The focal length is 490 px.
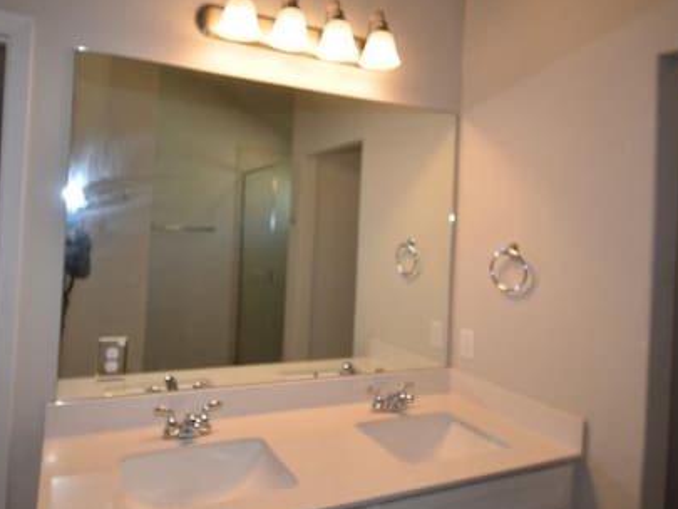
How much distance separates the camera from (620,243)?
1437mm

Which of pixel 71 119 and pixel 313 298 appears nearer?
pixel 71 119

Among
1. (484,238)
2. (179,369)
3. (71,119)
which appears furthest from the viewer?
(484,238)

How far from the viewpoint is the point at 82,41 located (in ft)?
4.03

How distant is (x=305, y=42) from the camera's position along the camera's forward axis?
5.01 ft

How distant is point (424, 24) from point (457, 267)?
0.91 meters

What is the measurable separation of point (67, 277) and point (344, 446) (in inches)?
35.2

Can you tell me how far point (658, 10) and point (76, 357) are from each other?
5.94 feet

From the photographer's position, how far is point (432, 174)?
6.39ft

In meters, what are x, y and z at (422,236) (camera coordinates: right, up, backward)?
(0.31, 0.07, -1.96)

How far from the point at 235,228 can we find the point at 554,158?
3.39 feet

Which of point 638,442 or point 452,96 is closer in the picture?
point 638,442

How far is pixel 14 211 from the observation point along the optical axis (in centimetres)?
116

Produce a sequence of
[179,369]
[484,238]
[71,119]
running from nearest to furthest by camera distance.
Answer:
1. [71,119]
2. [179,369]
3. [484,238]

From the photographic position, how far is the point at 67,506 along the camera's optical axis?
3.22 ft

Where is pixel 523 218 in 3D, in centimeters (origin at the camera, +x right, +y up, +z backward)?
(59, 12, -169)

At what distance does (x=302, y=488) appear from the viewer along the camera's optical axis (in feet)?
3.79

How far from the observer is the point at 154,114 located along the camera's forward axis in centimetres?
141

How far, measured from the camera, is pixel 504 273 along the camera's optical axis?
1755mm

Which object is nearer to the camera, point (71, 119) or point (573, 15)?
point (71, 119)

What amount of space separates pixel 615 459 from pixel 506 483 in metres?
0.31

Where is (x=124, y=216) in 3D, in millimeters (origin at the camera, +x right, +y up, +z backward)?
(-643, 113, -1388)

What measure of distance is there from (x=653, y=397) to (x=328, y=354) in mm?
946
